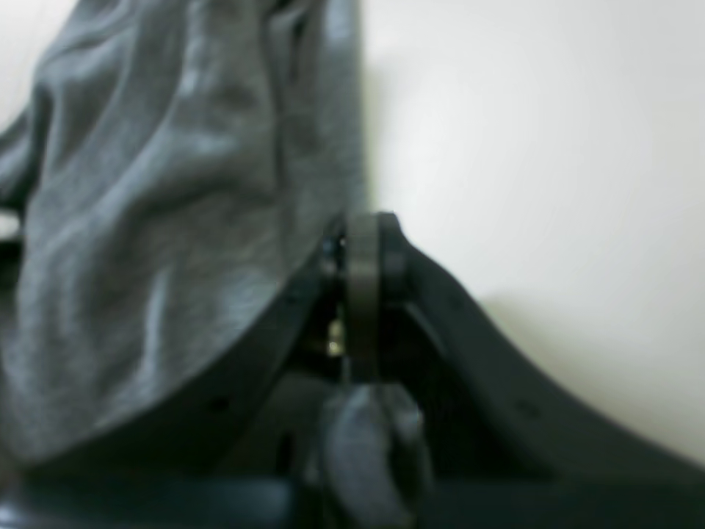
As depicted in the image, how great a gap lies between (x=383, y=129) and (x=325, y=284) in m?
0.092

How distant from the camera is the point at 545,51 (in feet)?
0.440

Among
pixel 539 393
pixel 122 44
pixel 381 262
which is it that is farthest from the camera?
pixel 122 44

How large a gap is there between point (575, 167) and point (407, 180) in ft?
0.190

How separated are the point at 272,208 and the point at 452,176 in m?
0.075

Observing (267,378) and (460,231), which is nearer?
(267,378)

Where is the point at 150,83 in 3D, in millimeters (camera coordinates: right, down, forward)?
(-106, -96, 217)

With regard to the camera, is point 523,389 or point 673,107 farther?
point 673,107

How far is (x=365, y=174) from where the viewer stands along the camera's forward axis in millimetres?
163

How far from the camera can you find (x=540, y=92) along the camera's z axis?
0.134m

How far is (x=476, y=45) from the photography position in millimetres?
146

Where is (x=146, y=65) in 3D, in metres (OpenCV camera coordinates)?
(-0.110, -0.107, 0.221)

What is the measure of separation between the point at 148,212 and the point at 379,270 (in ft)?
0.483

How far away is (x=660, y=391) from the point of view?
0.374 feet

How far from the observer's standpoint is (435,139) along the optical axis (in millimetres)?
151

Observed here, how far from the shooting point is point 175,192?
0.188m

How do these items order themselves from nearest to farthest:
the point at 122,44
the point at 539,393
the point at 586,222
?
1. the point at 539,393
2. the point at 586,222
3. the point at 122,44

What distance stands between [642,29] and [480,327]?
0.389ft

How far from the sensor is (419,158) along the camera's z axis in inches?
6.04

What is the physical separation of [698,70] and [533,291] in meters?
0.081

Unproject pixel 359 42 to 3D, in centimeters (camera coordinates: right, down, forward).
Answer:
(0.3, -9.3, 16.8)

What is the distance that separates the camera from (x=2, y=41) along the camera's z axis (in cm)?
31.4

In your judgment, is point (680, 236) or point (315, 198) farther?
point (315, 198)
